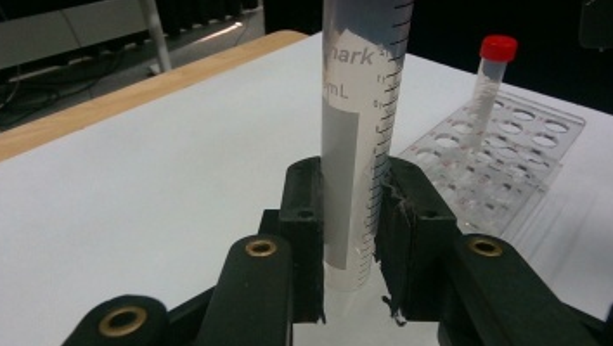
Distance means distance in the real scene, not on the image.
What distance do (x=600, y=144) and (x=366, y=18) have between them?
0.422 metres

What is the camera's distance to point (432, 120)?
0.407 m

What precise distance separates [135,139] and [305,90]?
19.9cm

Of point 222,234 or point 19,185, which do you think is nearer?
point 222,234

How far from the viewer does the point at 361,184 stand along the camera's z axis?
0.082 metres

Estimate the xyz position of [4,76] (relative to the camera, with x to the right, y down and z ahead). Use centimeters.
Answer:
(-140.0, -44.6, 177.0)

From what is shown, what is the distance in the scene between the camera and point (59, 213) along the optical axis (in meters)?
0.305

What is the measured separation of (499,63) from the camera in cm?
24.4

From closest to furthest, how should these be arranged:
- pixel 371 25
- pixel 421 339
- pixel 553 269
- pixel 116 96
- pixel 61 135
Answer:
pixel 371 25, pixel 421 339, pixel 553 269, pixel 61 135, pixel 116 96

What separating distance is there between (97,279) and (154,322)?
23.5cm

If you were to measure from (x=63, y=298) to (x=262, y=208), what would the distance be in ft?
0.481

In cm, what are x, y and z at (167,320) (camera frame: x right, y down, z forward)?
(-2.2, 2.4, 6.0)

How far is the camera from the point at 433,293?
0.259 ft

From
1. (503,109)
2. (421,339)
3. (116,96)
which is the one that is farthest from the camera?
(116,96)

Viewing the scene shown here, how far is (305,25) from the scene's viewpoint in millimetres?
1398

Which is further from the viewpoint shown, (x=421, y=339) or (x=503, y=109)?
(x=503, y=109)

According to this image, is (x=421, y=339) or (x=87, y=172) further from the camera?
(x=87, y=172)

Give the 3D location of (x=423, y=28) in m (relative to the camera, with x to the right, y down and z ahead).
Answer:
(0.303, -0.375, 0.968)

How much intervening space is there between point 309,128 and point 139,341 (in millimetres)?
350

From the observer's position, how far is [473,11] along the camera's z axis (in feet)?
2.808

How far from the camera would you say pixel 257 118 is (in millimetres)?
413

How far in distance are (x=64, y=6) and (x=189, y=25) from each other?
0.706 meters

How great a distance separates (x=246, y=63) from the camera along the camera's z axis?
52.4cm
